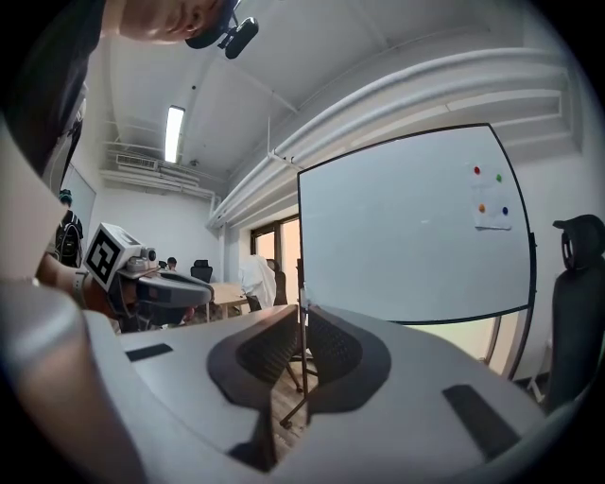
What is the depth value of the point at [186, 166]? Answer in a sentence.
The distance from the camera to the point at [186, 166] is 247.0 centimeters.

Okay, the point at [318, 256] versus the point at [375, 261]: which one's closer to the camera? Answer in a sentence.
Comparing how far the point at [318, 256] and the point at [375, 261] are from the camera, the nearer is the point at [375, 261].

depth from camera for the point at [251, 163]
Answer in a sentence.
As far as I can tell, the point at [251, 163] is 239.6 centimeters from the camera.

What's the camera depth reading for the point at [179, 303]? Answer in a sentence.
From the viewpoint of this photo, the point at [179, 303] is 13.9 centimeters away.

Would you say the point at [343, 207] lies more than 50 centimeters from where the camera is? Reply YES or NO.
YES

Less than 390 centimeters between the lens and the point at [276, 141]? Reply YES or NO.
YES

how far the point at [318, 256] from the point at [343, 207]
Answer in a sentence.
The 3D distance between the point at [318, 256] and the point at [343, 207] comes to 29.9 centimeters.

